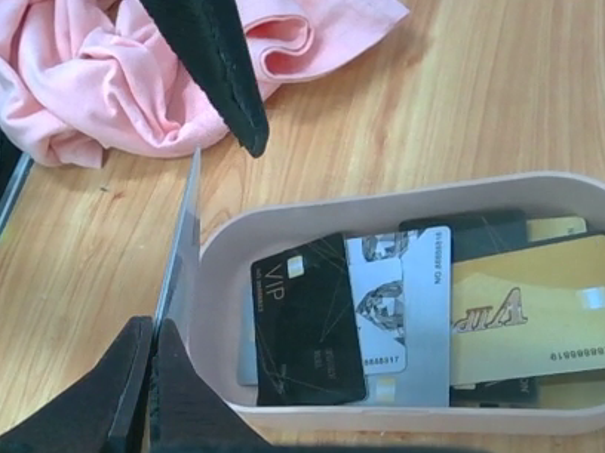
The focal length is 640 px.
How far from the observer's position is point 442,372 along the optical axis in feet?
0.902

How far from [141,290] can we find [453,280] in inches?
6.85

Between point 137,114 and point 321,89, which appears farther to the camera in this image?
point 321,89

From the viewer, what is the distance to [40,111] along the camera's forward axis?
37.8 cm

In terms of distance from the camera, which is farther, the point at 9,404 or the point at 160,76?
the point at 160,76

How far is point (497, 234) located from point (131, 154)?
23.8 centimetres

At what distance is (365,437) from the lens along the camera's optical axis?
0.292 m

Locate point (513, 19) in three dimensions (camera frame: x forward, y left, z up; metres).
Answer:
(0.385, -0.114, 0.114)

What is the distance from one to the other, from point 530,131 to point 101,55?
9.45 inches

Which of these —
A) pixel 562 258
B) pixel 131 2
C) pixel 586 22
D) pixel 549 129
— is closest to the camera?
pixel 562 258

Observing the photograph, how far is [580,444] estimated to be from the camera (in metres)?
0.275

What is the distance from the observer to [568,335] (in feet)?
0.882

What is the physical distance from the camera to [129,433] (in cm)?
7.7

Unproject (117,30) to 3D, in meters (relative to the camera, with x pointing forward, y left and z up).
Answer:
(0.394, 0.117, 0.125)

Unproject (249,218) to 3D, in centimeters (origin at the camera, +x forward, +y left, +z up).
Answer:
(31.9, 2.7, 0.4)

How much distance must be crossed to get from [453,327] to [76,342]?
0.211 m

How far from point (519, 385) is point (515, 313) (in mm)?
30

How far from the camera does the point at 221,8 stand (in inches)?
4.54

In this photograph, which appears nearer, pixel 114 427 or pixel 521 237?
pixel 114 427

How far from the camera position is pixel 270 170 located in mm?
381

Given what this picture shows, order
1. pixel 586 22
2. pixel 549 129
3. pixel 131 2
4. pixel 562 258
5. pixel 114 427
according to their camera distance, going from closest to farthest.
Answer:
1. pixel 114 427
2. pixel 562 258
3. pixel 549 129
4. pixel 586 22
5. pixel 131 2

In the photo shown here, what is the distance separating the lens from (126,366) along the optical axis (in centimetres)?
10.6

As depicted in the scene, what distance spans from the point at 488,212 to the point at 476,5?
154 mm
